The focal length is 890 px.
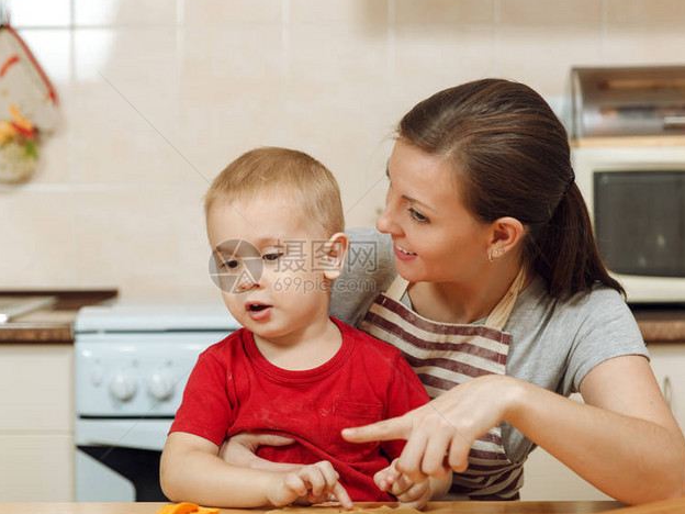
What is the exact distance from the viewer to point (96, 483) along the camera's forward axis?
1.71m

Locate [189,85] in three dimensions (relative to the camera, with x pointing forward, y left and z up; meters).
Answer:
(2.20, 0.38, 0.43)

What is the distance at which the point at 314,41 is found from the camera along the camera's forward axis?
2209mm

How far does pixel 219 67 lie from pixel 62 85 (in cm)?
40

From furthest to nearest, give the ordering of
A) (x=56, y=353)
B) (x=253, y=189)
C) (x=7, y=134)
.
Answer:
(x=7, y=134) → (x=56, y=353) → (x=253, y=189)

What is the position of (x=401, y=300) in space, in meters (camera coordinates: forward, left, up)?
(1.11, -0.07, -0.05)

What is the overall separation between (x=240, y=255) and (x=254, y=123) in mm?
1390

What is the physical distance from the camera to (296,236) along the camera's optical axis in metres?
0.87

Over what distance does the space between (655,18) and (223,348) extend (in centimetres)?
170

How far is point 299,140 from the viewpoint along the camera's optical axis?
211 cm

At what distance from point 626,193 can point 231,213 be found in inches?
46.9

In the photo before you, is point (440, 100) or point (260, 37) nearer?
point (440, 100)

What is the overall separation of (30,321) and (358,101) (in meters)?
0.96

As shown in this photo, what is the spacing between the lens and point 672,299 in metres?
1.84

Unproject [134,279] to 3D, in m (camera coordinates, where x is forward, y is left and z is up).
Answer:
(2.19, 0.52, -0.06)

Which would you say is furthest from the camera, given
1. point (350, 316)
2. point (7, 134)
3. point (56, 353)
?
point (7, 134)

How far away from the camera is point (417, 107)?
0.97m

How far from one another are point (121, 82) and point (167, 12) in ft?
0.69

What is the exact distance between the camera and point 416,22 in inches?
87.0

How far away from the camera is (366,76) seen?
221cm

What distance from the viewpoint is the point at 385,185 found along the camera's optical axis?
3.15 feet

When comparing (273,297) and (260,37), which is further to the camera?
(260,37)

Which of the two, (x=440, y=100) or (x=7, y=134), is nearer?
(x=440, y=100)
